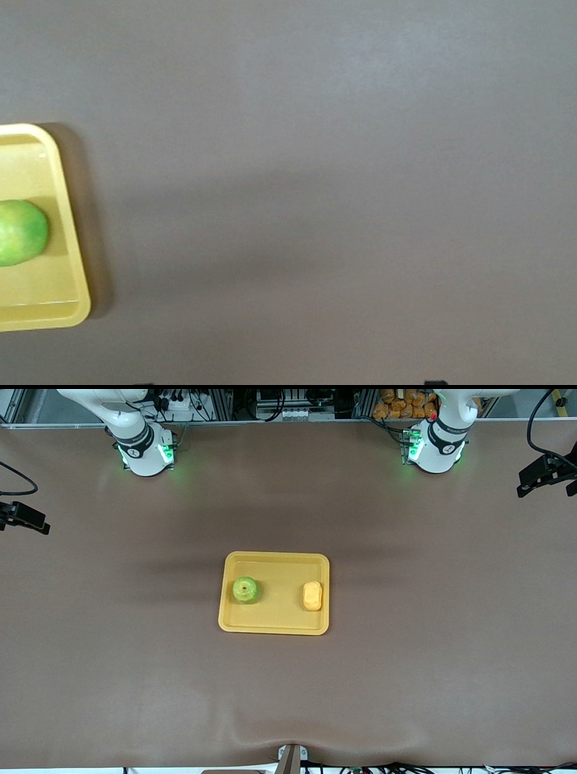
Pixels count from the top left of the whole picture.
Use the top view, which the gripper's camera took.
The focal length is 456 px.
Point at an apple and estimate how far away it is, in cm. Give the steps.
Location: (7, 234)
Opposite edges: (3, 200), (10, 266)
Apparent size = sqrt((10 - 3)**2 + (266 - 200)**2) = 66 px
Actual size ~ 7.7 cm
Depth = focal length * actual size / apparent size = 456 * 7.7 / 66 = 53.2 cm
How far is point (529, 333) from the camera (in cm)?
62.2
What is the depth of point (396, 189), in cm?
57.3
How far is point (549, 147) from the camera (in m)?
0.56
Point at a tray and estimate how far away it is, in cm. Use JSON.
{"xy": [61, 316], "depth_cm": 59.0}
